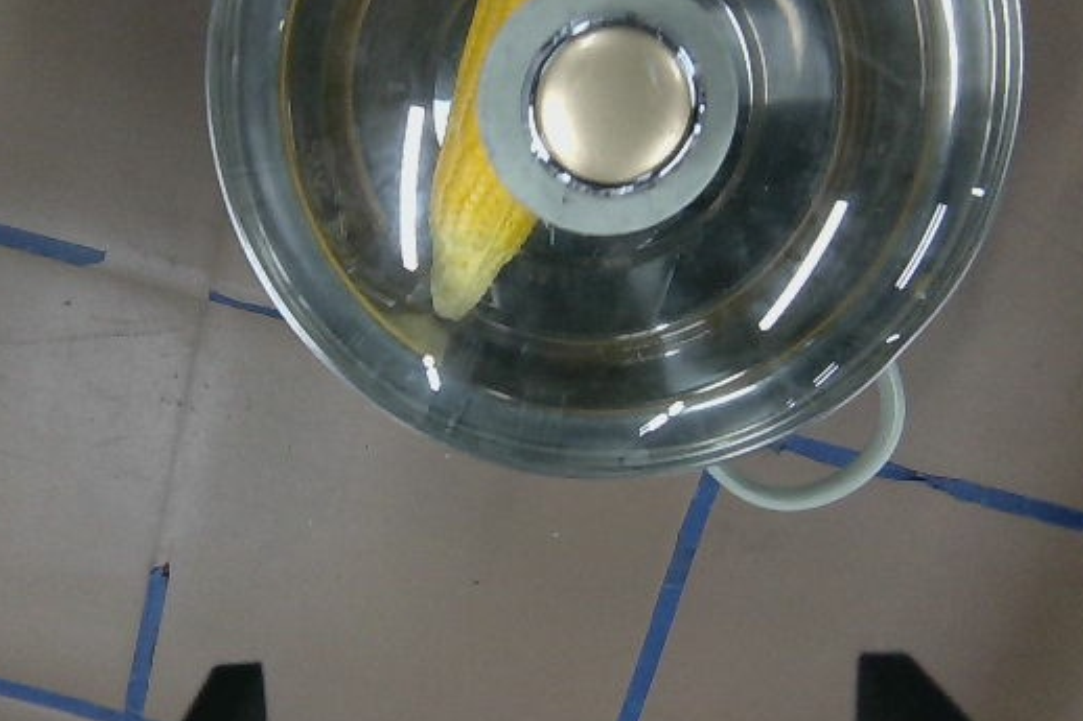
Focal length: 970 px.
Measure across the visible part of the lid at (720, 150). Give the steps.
Physical span ≈ 24.1 cm
Edge pixels: (216, 150), (1010, 150)
Span in the image = 1010 - 216 = 794 px
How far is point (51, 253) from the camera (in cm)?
45.2
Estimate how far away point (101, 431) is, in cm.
47.0
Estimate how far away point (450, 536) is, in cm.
47.0
